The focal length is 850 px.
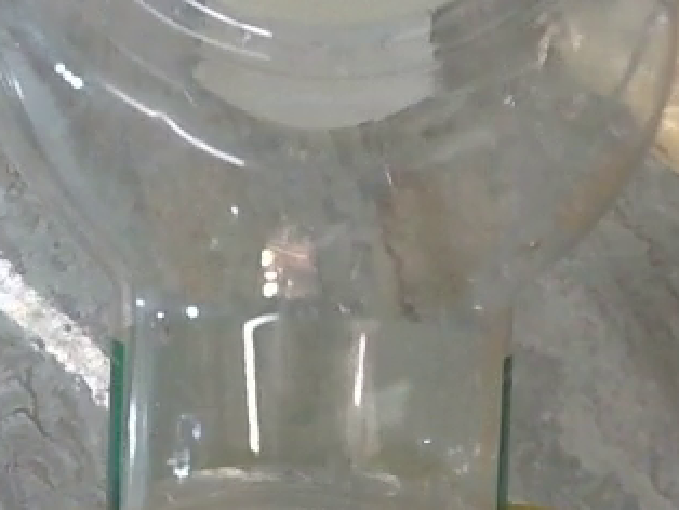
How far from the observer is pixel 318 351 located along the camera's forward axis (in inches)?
3.17

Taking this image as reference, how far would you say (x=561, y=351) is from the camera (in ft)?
0.45

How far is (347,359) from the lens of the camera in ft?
0.26

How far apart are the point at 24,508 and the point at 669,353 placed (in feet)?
0.35

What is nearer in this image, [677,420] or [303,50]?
[303,50]

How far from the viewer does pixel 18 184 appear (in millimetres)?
128

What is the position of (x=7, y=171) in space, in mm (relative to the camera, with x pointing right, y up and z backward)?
(-51, 13, -127)

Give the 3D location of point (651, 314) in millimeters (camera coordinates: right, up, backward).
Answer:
(49, -9, -136)

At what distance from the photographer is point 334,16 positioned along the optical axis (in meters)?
0.07

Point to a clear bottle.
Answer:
[331,42]

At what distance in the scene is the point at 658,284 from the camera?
135 millimetres

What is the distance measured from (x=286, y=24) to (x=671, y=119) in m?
0.06

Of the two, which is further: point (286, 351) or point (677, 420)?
point (677, 420)

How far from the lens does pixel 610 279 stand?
13.5 centimetres

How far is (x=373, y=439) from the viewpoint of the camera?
8.1 centimetres
